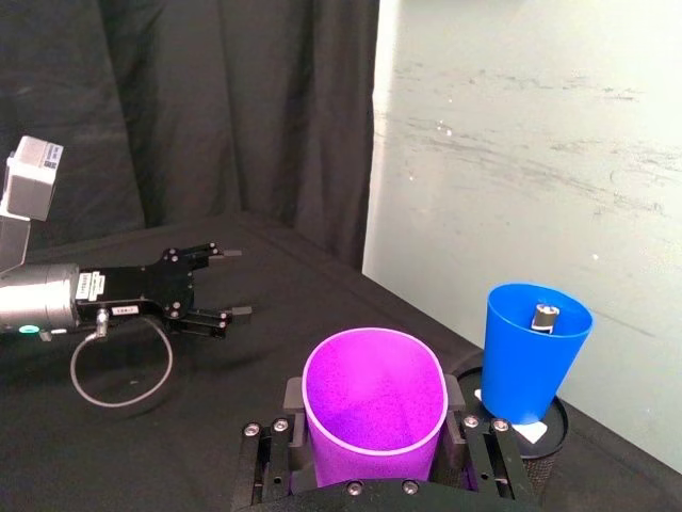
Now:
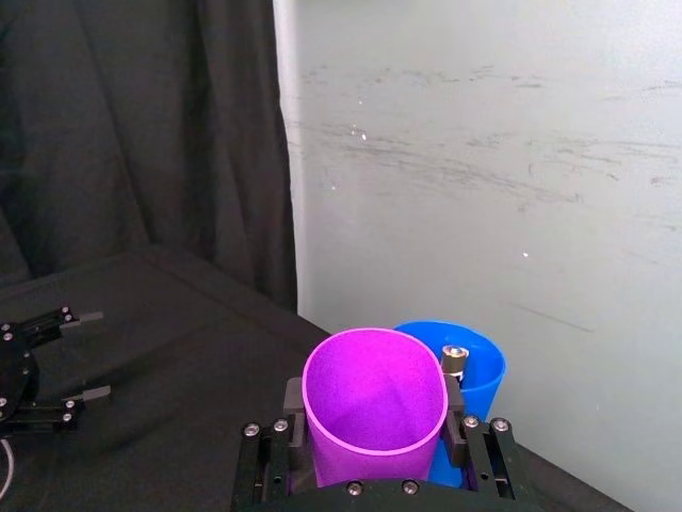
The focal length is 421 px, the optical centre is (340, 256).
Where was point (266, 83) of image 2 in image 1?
[363, 75]
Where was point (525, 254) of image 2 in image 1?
[595, 256]
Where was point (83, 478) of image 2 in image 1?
[213, 382]
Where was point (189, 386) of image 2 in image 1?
[289, 328]
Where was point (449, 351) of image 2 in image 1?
[542, 308]
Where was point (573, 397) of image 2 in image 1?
[625, 397]
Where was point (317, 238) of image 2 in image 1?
[387, 224]
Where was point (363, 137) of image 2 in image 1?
[449, 132]
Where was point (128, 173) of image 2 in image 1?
[234, 145]
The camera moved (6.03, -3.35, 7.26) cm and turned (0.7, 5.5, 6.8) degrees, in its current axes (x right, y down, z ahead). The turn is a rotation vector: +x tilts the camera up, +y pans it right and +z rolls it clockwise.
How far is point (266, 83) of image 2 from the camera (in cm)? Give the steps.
Match in image 1: (363, 75)
Lens distortion: small
Corrected for the turn = (363, 75) rotated by (-0.7, -5.5, -6.8) degrees = (301, 82)
Disparity in x = 301 - 266 = 35 px
Pixels from centre = 301 - 340 = -39 px
Depth = (focal length * move right - pixels from centre * move ahead) / disparity = (421 * 6.03 - (-39) * 7.26) / 35 = (2538.63 - (-283.14)) / 35 = 2821.77 / 35 = 80.6 cm
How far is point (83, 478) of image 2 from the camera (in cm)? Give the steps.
Match in image 1: (213, 382)
Lens distortion: small
Corrected for the turn = (213, 382) rotated by (-0.7, -5.5, -6.8) degrees = (184, 409)
Disparity in x = 184 - 83 = 101 px
Pixels from centre = 184 - 340 = -156 px
Depth = (focal length * move right - pixels from centre * move ahead) / disparity = (421 * 6.03 - (-156) * 7.26) / 101 = (2538.63 - (-1132.56)) / 101 = 3671.19 / 101 = 36.3 cm
